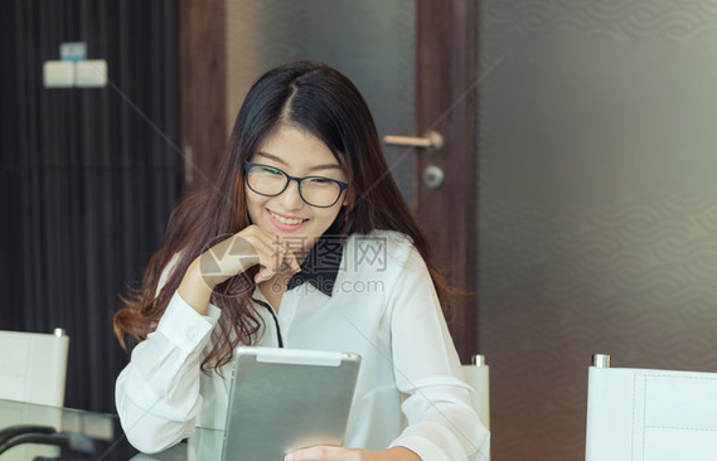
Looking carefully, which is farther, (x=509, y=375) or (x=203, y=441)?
(x=509, y=375)

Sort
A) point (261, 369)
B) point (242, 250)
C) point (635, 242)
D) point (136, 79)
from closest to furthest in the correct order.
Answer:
point (261, 369) < point (242, 250) < point (635, 242) < point (136, 79)

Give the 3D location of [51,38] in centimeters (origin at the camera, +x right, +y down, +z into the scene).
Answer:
(-93, -58, 300)

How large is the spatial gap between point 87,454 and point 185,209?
394 millimetres

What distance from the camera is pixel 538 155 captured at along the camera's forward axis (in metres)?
2.49

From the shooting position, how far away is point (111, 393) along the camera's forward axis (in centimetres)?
305

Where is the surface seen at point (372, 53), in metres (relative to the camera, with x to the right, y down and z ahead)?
(0.04, -0.46, 2.67)

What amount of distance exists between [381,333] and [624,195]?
3.51 ft

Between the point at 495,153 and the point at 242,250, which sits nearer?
the point at 242,250

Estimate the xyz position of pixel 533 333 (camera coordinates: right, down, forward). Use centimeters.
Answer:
(44, 26, 254)

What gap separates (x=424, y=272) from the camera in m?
1.56

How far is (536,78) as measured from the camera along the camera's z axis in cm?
247

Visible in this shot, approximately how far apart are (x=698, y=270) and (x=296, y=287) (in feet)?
3.84

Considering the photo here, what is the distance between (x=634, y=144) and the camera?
7.82ft

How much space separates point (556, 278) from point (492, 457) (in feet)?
1.55

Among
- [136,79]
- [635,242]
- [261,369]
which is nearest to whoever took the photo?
[261,369]

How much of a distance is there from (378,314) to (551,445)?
1171mm

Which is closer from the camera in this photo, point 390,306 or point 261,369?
point 261,369

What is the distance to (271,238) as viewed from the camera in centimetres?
139

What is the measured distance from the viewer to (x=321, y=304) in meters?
1.54

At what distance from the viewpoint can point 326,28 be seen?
272 centimetres

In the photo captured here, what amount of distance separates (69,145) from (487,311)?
4.50 feet

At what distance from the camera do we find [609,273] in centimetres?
243
